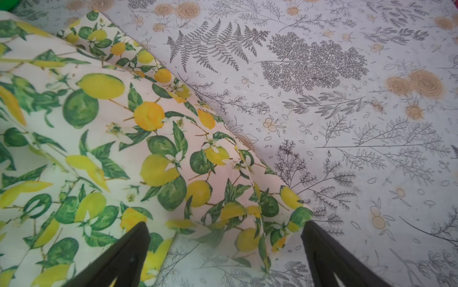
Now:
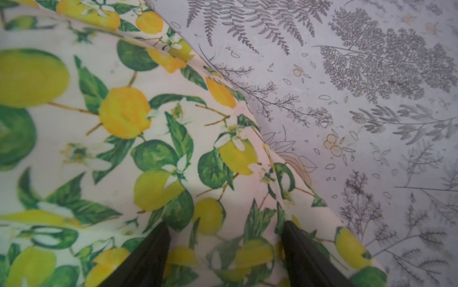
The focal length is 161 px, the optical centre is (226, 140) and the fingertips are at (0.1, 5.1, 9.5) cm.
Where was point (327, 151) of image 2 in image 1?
[266, 129]
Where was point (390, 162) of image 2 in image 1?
[312, 131]
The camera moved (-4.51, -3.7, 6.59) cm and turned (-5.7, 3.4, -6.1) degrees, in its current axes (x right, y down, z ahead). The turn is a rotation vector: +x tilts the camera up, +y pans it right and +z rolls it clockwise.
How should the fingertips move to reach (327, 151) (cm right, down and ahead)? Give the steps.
Same point in image 1: (266, 129)
Lens distortion: small
With the camera's turn undone = (266, 129) rotated by (5.7, -3.4, 6.1) degrees = (258, 117)
Parallax in x = 258 − 327 = -69 px
Pixels from centre = 258 − 226 = 32 px
Depth = (focal length × move right − pixels from centre × move ahead) ÷ parallax = (161 × (-4.51) − 32 × 6.59) ÷ (-69) = (-726.11 − 210.88) ÷ (-69) = -936.99 ÷ (-69) = 13.6 cm
Right of the camera = (x − centre x) × depth ÷ focal length = (327 − 226) × 13.6 ÷ 161 = 8.5 cm
Down from the camera = (y − centre y) × depth ÷ focal length = (151 − 140) × 13.6 ÷ 161 = 0.9 cm
From the fingertips = (right, down, depth) − fingertips = (8.5, 0.9, 13.6) − (0.1, 5.1, 9.5) = (8.4, -4.2, 4.1) cm
Between the fingers? no
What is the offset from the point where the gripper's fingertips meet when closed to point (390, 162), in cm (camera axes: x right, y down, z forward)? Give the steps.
Same point in image 1: (312, 131)
Lens distortion: small
With the camera's turn undone = (312, 131) rotated by (5.7, -3.4, 6.1) degrees = (302, 124)
Parallax in x = 302 − 390 = -88 px
Pixels from centre = 302 − 226 = 76 px
Depth = (focal length × move right − pixels from centre × move ahead) ÷ parallax = (161 × (-4.51) − 76 × 6.59) ÷ (-88) = (-726.11 − 500.84) ÷ (-88) = -1226.95 ÷ (-88) = 13.9 cm
Right of the camera ≈ 14.3 cm
Down from the camera ≈ 1.7 cm
From the fingertips = (right, down, depth) − fingertips = (14.3, 1.7, 13.9) − (0.1, 5.1, 9.5) = (14.2, -3.4, 4.4) cm
Between the fingers? no
